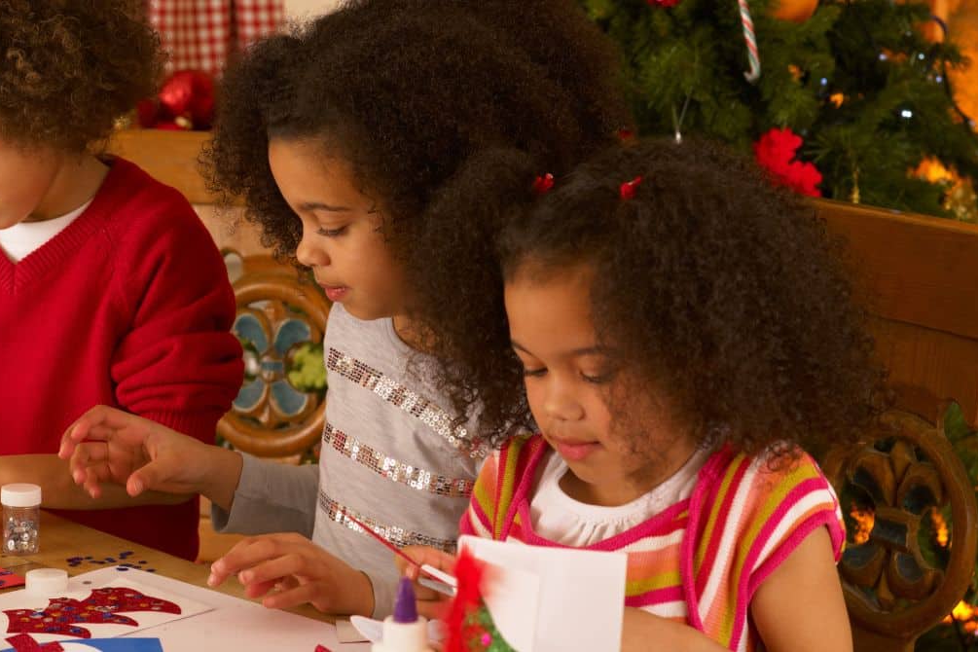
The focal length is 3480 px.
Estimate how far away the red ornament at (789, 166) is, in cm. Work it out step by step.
Opposite edges: (758, 138), (820, 195)
Real span ≈ 6.3 cm
Span in pixels = √((820 - 758)² + (195 - 138)²) = 84 px
Distance from the camera = focal length · real span / span in pixels = 3480 · 6.3 / 84 = 261.0 cm
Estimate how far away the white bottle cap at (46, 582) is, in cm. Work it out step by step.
Opposite edges: (24, 582), (69, 582)
Real span ≈ 2.7 cm
Span in pixels = 69 - 24 = 45 px
Distance from the camera = focal length · real span / span in pixels = 3480 · 2.7 / 45 = 208.8 cm
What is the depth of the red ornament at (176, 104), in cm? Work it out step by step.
Opposite edges: (138, 108), (216, 108)
Real span ≈ 7.7 cm
Span in pixels = 216 - 138 = 78 px
Distance from the camera = focal length · real span / span in pixels = 3480 · 7.7 / 78 = 343.5 cm
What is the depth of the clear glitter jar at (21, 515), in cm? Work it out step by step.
Opposite edges: (19, 483), (19, 556)
Real span ≈ 4.7 cm
Span in pixels = 556 - 483 = 73 px
Distance from the camera = focal length · real span / span in pixels = 3480 · 4.7 / 73 = 224.1 cm
